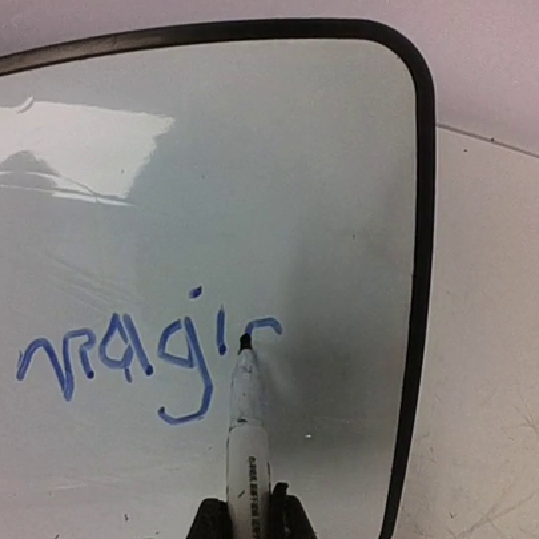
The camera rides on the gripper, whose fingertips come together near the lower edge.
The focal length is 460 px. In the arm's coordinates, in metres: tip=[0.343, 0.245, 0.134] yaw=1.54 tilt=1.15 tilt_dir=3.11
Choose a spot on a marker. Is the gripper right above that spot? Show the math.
Marker: at (249, 485)
Spot straight below the gripper: (257, 518)
Error right in the picture ≈ -0.002 m
Error up in the picture ≈ 0.005 m
Picture right, in the arm's axes = (cos(yaw), sin(yaw)) = (cos(1.54), sin(1.54)) = (0.031, 1.000)
Picture up, in the arm's axes = (-sin(yaw), cos(yaw)) = (-1.000, 0.031)
Move = error right × picture right + error up × picture up = -0.002 × (0.031, 1.000) + 0.005 × (-1.000, 0.031) = (-0.005, -0.002) m
Target = tip + move = (0.343, 0.245) + (-0.005, -0.002) = (0.338, 0.243) m
Distance to move = √((-0.005)² + (-0.002)²) = 0.005 m
Lined up (within 0.02 m)? 0.005 < 0.02, so yes
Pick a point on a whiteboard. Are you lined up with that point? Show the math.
Whiteboard: at (63, 238)
Spot straight below the gripper: (257, 518)
Error right in the picture ≈ -0.051 m
Error up in the picture ≈ 0.064 m
Picture right, in the arm's axes = (cos(yaw), sin(yaw)) = (cos(1.54), sin(1.54)) = (0.031, 1.000)
Picture up, in the arm's axes = (-sin(yaw), cos(yaw)) = (-1.000, 0.031)
Move = error right × picture right + error up × picture up = -0.051 × (0.031, 1.000) + 0.064 × (-1.000, 0.031) = (-0.066, -0.049) m
Target = tip + move = (0.343, 0.245) + (-0.066, -0.049) = (0.277, 0.196) m
Distance to move = √((-0.066)² + (-0.049)²) = 0.082 m
Lined up (within 0.02 m)? 0.082 ≥ 0.02, so no
